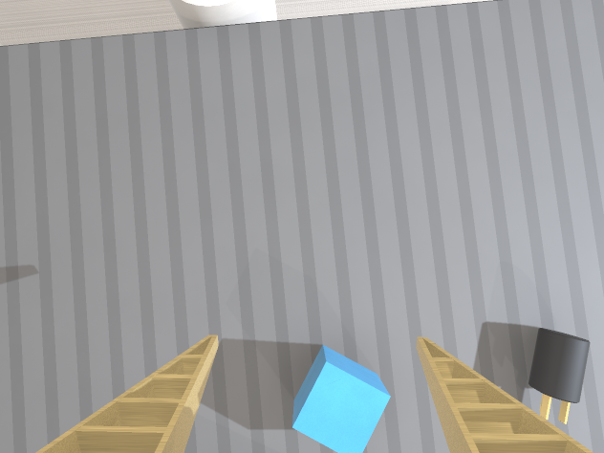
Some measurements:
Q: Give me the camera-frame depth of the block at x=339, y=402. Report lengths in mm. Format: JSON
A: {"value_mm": 242}
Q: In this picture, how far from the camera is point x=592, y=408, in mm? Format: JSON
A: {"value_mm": 285}
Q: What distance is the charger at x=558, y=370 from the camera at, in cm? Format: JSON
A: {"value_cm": 25.8}
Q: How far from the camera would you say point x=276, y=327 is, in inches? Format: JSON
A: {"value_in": 11.4}
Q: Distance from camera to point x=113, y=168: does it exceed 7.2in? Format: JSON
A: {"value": true}
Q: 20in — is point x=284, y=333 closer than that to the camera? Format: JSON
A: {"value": true}
